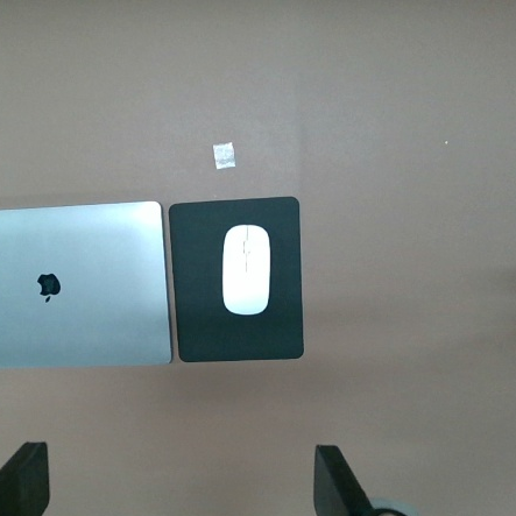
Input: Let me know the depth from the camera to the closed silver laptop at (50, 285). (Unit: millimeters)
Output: 584
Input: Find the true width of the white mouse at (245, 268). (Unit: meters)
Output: 0.059
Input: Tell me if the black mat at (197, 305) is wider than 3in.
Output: Yes
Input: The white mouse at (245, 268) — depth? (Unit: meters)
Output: 0.570
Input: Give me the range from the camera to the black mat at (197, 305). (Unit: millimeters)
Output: 583
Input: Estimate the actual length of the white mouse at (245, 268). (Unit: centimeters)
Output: 11.4
